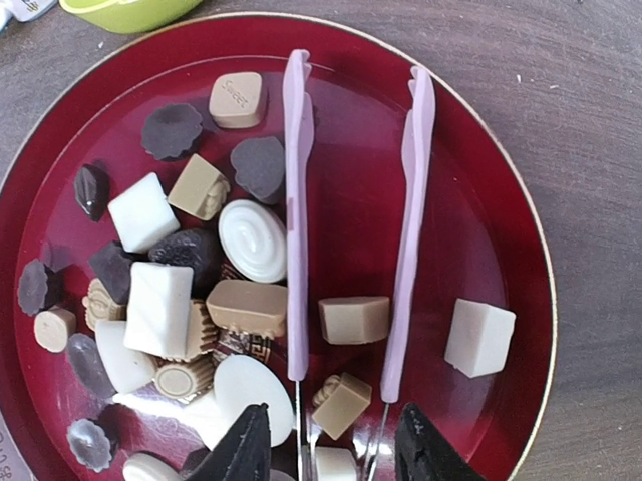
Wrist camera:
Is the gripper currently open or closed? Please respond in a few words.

The gripper is open.

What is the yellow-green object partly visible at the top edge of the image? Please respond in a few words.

A yellow-green bowl.

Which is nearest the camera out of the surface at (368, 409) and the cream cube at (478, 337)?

The cream cube at (478, 337)

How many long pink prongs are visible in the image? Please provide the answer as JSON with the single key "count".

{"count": 2}

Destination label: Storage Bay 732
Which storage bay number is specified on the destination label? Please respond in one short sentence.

The destination label specifies storage bay 732.

